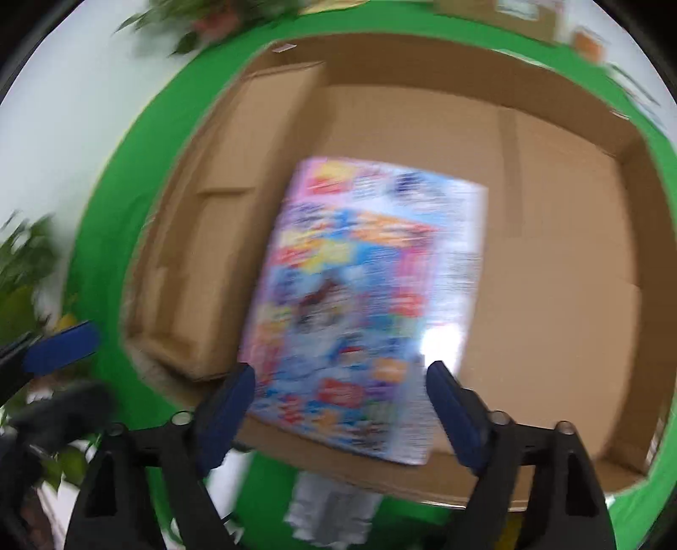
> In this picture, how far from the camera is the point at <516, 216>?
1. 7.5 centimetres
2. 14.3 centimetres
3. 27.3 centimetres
2. 14.3 centimetres
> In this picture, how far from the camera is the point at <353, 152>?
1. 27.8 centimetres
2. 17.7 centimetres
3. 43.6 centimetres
2. 17.7 centimetres
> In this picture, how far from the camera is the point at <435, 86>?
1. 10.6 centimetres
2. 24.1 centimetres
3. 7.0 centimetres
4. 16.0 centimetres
4. 16.0 centimetres
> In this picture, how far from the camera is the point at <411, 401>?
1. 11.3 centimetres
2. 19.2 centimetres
1. 11.3 centimetres
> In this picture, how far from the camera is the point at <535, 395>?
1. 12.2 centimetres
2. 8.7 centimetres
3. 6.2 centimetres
1. 12.2 centimetres
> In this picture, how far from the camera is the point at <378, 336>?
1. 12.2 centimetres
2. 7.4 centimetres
1. 12.2 centimetres
